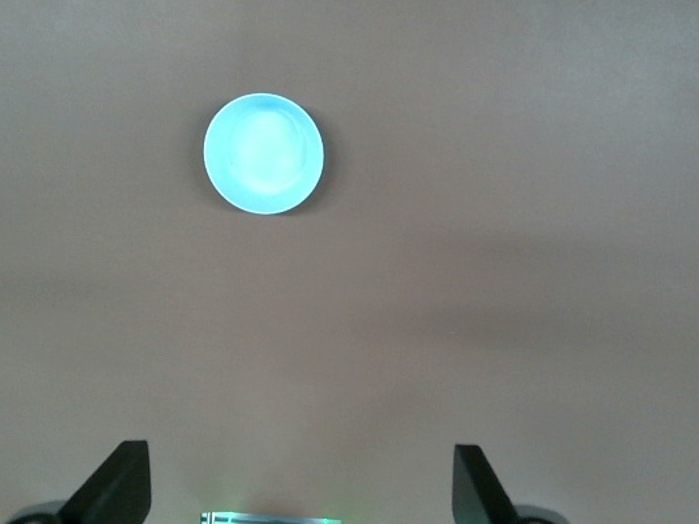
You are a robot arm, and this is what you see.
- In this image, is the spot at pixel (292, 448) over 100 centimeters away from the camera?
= No.
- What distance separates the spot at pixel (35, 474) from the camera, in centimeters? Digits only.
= 66.2
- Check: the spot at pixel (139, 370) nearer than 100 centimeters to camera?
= Yes.
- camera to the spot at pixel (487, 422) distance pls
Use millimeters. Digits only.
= 676
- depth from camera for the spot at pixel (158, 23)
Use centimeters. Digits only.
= 51.5
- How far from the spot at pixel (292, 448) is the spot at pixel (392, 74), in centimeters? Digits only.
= 47.6
